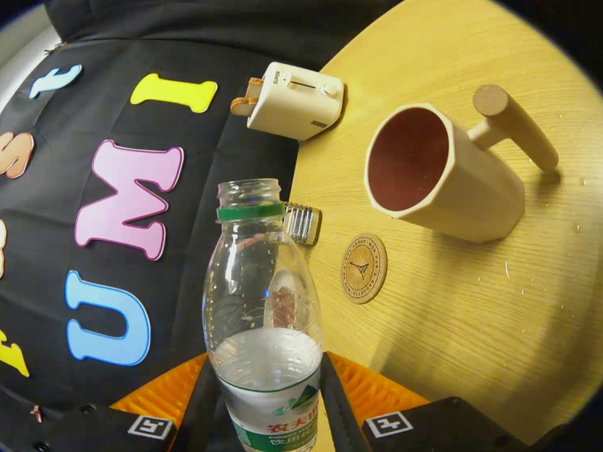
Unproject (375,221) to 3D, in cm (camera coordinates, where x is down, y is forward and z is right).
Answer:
(-0.8, 31.1, 9.0)

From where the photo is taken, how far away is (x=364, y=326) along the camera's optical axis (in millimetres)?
266

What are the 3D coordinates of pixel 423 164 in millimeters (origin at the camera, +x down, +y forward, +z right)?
(-53, 175, 90)

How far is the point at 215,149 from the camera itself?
693mm

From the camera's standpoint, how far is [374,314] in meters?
0.260

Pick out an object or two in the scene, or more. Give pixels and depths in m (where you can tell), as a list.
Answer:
- cup [442,171]
- wooden table [474,327]: 0.150 m
- clear bottle [263,303]

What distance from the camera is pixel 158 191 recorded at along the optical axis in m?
0.626

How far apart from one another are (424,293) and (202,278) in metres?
0.566

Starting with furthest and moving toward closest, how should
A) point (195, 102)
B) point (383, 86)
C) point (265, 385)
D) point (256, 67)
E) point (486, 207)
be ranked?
1. point (256, 67)
2. point (195, 102)
3. point (383, 86)
4. point (486, 207)
5. point (265, 385)

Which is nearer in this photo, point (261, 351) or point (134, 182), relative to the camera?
point (261, 351)

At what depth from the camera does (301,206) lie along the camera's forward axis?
0.445 metres

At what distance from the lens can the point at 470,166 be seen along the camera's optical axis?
0.107m

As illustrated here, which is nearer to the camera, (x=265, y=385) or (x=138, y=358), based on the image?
(x=265, y=385)

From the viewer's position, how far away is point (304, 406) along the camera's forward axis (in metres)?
0.106

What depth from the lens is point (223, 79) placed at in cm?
74.0

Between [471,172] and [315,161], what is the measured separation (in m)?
0.456

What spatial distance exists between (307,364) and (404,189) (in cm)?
14.0

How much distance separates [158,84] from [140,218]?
21.40 inches
